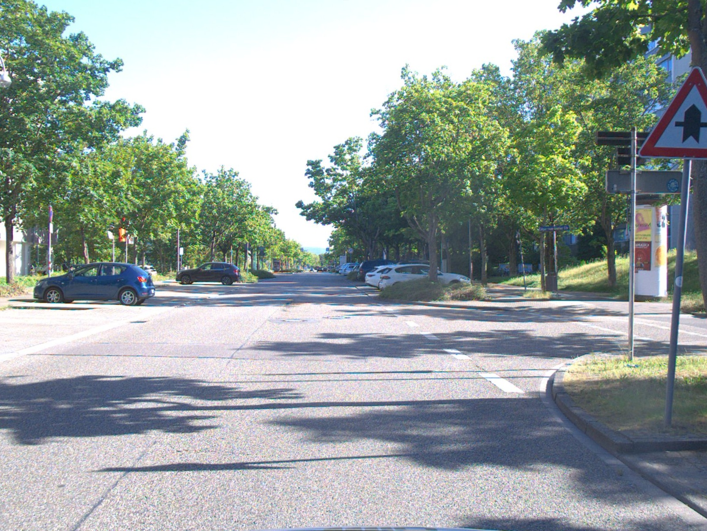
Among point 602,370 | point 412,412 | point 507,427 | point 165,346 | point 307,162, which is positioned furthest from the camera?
point 307,162

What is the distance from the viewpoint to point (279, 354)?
11.9 metres

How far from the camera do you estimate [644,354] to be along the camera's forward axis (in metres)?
11.8

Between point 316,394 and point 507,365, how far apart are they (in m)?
3.84

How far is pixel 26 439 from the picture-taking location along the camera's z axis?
6.13 m

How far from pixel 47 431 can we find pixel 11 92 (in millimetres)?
21691

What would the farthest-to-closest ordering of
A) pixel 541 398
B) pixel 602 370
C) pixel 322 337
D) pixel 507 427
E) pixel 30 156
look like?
pixel 30 156
pixel 322 337
pixel 602 370
pixel 541 398
pixel 507 427

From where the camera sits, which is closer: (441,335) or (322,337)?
(322,337)

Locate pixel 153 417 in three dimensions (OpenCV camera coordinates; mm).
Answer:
(-2002, 1438, 7101)

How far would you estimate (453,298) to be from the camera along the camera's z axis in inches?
1128

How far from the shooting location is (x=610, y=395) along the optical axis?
783cm

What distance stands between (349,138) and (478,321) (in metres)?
48.8

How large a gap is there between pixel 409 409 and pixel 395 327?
9.41 m

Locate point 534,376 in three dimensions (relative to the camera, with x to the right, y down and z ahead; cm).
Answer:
(247, 145, 982)

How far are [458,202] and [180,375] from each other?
1025 inches

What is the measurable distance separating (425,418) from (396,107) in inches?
1047

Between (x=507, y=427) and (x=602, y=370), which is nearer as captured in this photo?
(x=507, y=427)

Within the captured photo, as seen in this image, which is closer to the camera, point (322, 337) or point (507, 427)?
point (507, 427)

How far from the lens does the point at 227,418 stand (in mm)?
7028

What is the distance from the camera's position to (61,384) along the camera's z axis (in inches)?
349

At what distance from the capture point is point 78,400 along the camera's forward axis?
7826mm

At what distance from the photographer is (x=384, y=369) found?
10.3 meters

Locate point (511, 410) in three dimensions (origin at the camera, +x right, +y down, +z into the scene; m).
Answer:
(1.66, 1.46, 7.55)
